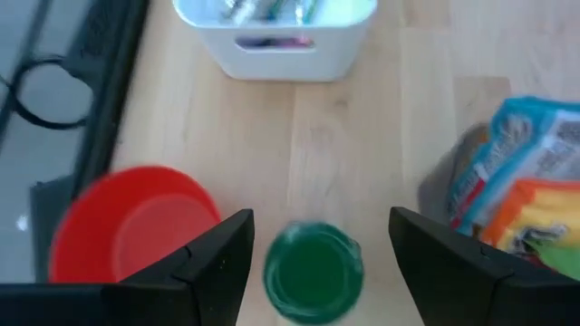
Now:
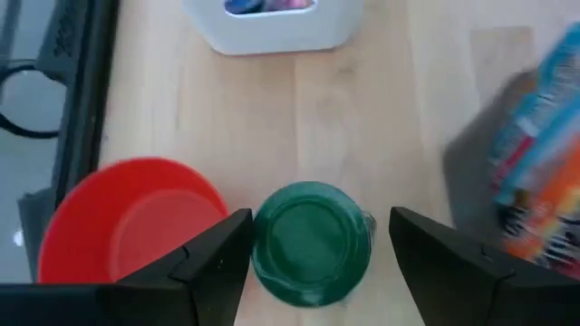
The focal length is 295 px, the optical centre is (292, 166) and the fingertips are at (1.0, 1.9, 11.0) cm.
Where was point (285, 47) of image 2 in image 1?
[288, 76]
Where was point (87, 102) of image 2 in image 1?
[109, 107]
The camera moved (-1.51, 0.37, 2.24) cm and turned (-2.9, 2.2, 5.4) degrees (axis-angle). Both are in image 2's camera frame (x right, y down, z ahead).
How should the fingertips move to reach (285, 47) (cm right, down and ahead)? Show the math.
In image 1: (288, 76)
Lens distortion: small
Corrected for the turn = (288, 76) rotated by (2.9, -2.2, -5.4) degrees = (267, 61)
Shift in x = 267 - 285 = -18 px
Pixels from centre = 267 - 292 = -25 px
Depth = (focal length × move right - pixels from centre × move ahead) / shift = (295 × (-1.51) - (-25) × 2.24) / (-18) = (-445.45 - (-56)) / (-18) = -389.45 / (-18) = 21.6 cm
Right of the camera = (x - centre x) × depth / focal length = (285 - 292) × 21.6 / 295 = -0.5 cm
Down from the camera = (y - centre y) × depth / focal length = (47 - 166) × 21.6 / 295 = -8.7 cm
From the fingertips = (right, down, depth) - fingertips = (-0.5, -8.7, 21.6) - (1.0, 1.9, 11.0) = (-1.5, -10.6, 10.6) cm
Would closing now pinch that exact spot? no
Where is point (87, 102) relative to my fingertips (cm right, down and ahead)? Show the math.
In image 1: (109, 107)
Lens distortion: small, but the parallax is too slight for a reliable depth
Depth by eye ≈ 21.0 cm
Right of the camera ≈ -14.8 cm
Down from the camera ≈ -4.6 cm
From the fingertips = (right, down, depth) - fingertips = (-14.8, -4.6, 21.0) - (1.0, 1.9, 11.0) = (-15.8, -6.5, 10.0) cm
Would closing now pinch that exact spot? no
